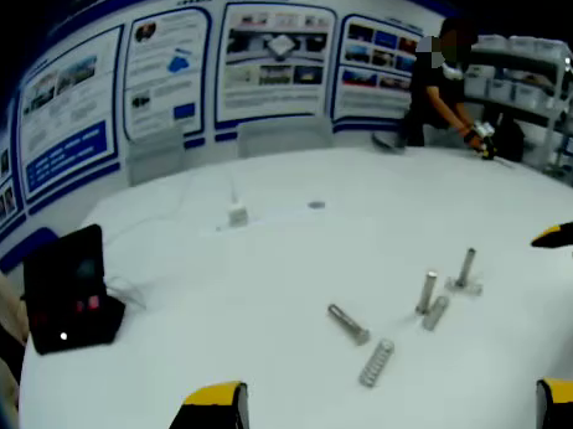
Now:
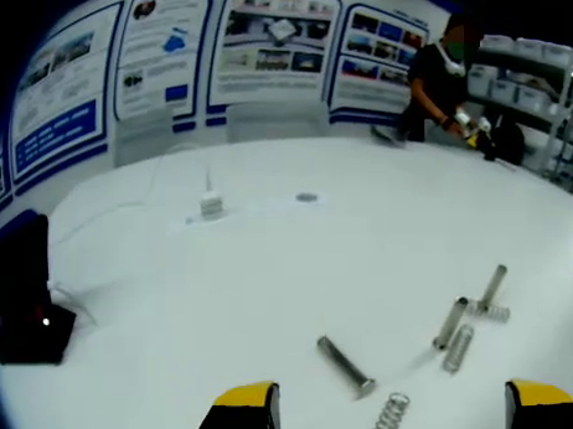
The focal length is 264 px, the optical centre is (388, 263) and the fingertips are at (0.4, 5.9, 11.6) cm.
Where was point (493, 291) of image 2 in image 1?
[466, 271]
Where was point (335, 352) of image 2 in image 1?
[341, 314]
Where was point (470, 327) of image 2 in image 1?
[445, 298]
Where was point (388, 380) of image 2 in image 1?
[379, 333]
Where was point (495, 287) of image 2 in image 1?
[468, 266]
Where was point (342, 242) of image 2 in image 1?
[348, 238]
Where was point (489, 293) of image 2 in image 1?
[464, 272]
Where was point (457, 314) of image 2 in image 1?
[429, 283]
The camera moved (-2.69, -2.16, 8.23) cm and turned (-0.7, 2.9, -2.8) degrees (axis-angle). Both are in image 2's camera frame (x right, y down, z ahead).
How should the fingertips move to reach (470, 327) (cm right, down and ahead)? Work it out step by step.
Same point in image 1: (445, 298)
Lens distortion: small
With the camera's turn undone = (445, 298) rotated by (0.7, -2.9, 2.8) degrees = (429, 297)
Shift in x = 429 - 470 = -41 px
Pixels from centre = 429 - 388 = 41 px
Depth = (focal length * move right - pixels from centre * move ahead) / shift = (264 * (-2.69) - 41 * 8.23) / (-41) = (-710.16 - 337.43) / (-41) = -1047.59 / (-41) = 25.6 cm
Right of the camera ≈ 8.4 cm
Down from the camera ≈ 6.7 cm
From the fingertips = (right, down, depth) - fingertips = (8.4, 6.7, 25.6) - (0.4, 5.9, 11.6) = (8.0, 0.8, 14.0) cm
Would closing now pinch that exact spot? no
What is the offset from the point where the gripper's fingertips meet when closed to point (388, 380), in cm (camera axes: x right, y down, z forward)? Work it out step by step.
Same point in image 1: (379, 333)
Lens distortion: too large to triangulate
Depth by eye ≈ 19.7 cm
Right of the camera ≈ 0.0 cm
Down from the camera ≈ 9.4 cm
From the fingertips = (right, down, depth) - fingertips = (0.0, 9.4, 19.7) - (0.4, 5.9, 11.6) = (-0.4, 3.5, 8.1) cm
Would closing now pinch that exact spot? no
